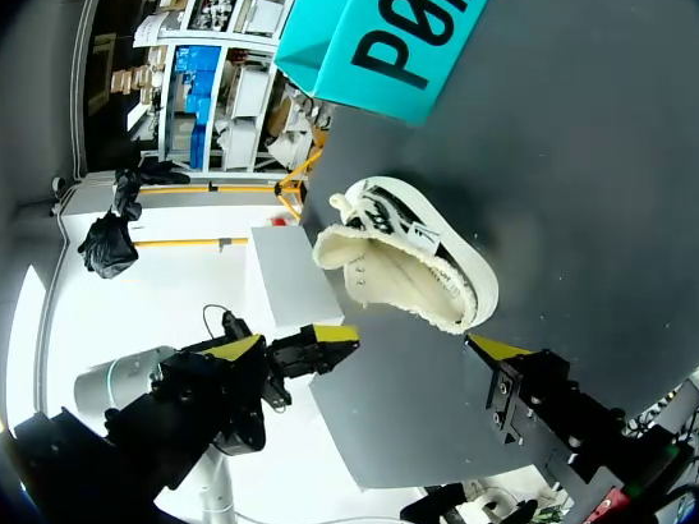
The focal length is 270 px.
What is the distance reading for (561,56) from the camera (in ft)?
0.435

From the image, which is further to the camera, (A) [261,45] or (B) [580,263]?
(A) [261,45]

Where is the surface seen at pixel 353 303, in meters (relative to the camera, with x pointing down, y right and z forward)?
(0.077, 0.007, 0.500)

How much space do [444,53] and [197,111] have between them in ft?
7.071

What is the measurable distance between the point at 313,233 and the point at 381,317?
11.82 inches

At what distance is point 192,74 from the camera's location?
1.474 meters

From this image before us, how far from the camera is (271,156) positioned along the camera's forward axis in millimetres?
2499

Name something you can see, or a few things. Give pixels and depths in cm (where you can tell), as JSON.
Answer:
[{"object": "shoebox", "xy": [391, 8]}, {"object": "shoe", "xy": [404, 263], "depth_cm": 29.4}]

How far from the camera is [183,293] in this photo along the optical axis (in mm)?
1644

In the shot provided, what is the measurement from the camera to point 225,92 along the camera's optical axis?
1.781 metres

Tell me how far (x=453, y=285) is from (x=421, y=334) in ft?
0.357

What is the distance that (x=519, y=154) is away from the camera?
0.204 metres

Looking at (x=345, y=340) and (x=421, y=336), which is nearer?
(x=345, y=340)

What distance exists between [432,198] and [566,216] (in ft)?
0.549

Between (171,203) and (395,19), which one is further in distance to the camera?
(171,203)

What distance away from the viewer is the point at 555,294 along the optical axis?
0.187 metres

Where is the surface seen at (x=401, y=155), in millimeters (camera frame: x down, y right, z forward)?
(-149, 72, 351)

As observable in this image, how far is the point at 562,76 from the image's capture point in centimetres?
14.0
